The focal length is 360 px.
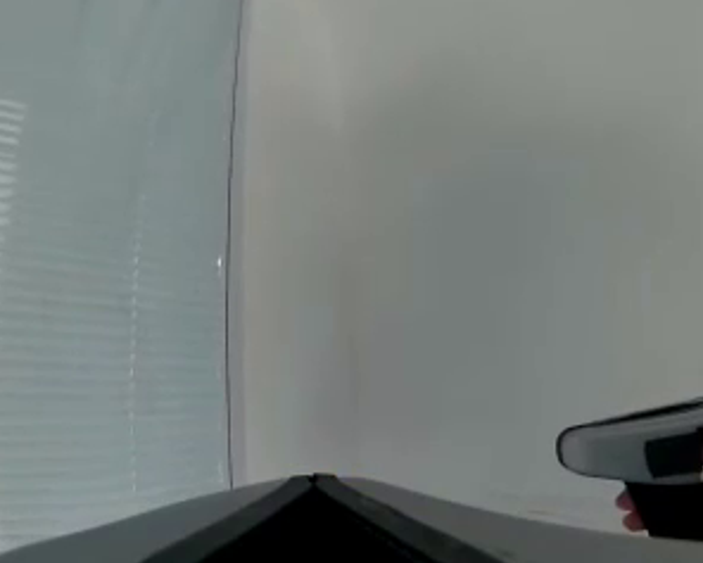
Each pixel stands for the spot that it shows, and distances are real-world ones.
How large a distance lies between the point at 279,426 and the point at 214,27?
0.881 m

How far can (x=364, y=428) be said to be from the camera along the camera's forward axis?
721 mm

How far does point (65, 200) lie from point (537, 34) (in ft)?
2.819

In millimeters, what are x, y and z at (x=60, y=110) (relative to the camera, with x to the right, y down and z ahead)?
(-461, -290, 443)

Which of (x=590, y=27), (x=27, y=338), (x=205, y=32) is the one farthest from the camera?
(x=205, y=32)

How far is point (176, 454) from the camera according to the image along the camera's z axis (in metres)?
0.479

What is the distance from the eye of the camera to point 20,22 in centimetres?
39.6

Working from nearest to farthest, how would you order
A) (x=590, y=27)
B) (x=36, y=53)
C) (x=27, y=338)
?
(x=27, y=338) → (x=36, y=53) → (x=590, y=27)

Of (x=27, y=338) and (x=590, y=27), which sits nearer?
(x=27, y=338)

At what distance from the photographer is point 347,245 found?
83.3cm

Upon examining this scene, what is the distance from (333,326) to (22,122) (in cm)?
67.8

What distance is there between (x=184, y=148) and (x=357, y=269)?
1.449ft

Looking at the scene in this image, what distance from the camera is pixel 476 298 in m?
0.604

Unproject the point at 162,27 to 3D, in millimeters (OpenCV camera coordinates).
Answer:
(-376, -542, 603)

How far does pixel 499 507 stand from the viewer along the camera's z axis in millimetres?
501

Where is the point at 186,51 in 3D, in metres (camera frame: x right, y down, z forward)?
(-0.331, -0.492, 0.635)

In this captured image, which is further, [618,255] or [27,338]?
[618,255]

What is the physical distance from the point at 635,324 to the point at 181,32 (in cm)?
97.0

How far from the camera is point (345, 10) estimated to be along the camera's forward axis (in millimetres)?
1003

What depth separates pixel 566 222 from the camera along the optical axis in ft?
1.698

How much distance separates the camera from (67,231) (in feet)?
1.414

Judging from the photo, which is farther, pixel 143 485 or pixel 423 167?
pixel 423 167

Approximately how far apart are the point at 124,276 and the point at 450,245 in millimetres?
557
